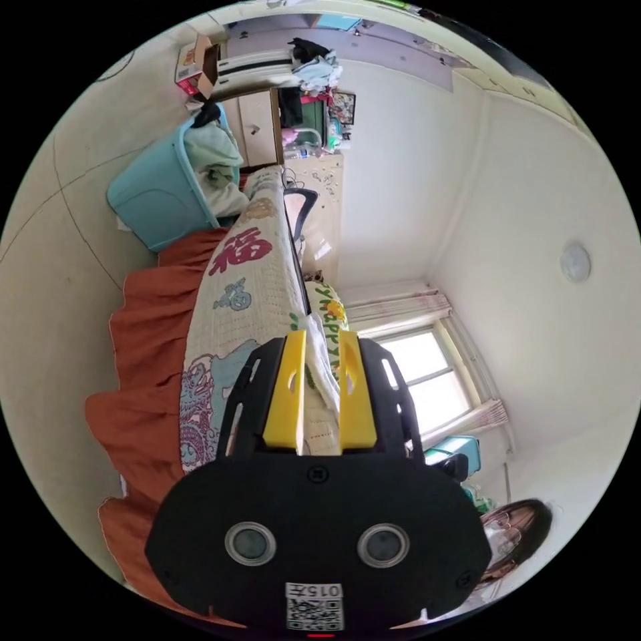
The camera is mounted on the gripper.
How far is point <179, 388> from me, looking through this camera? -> about 20 cm
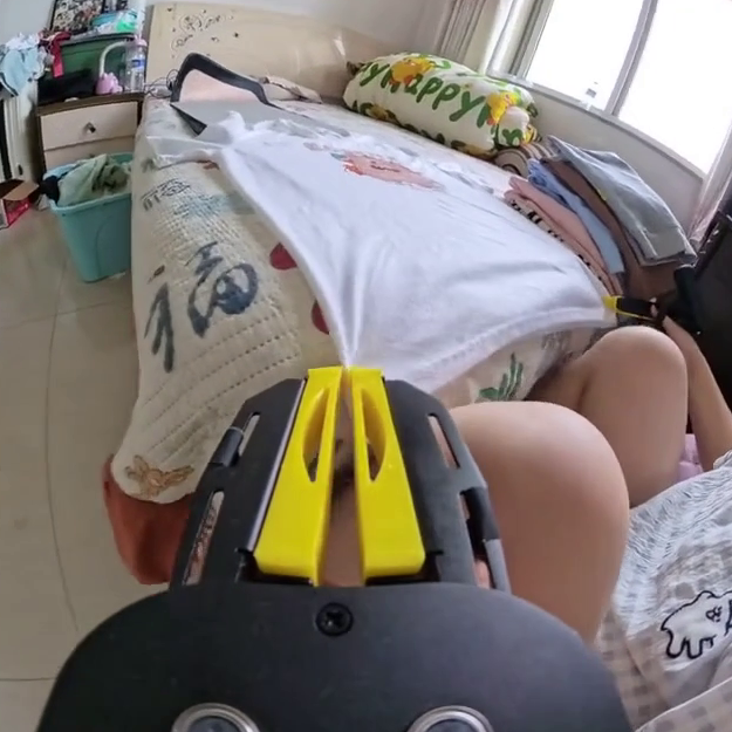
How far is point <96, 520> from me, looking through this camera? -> about 45 cm
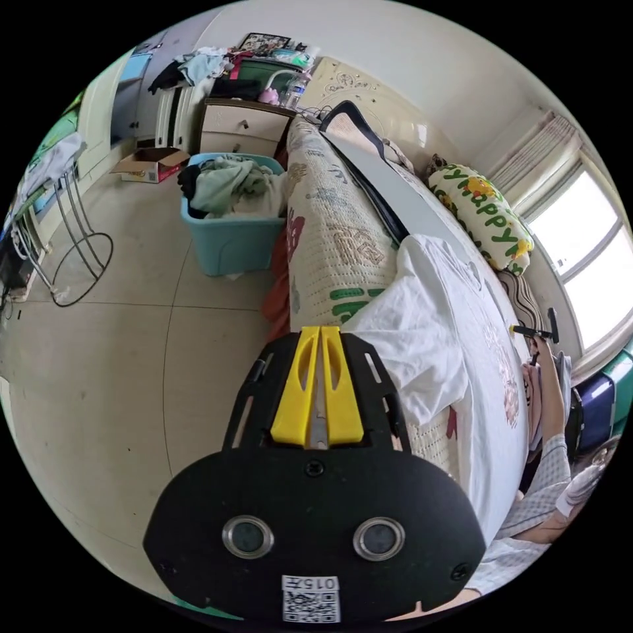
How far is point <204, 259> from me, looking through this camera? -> about 54 cm
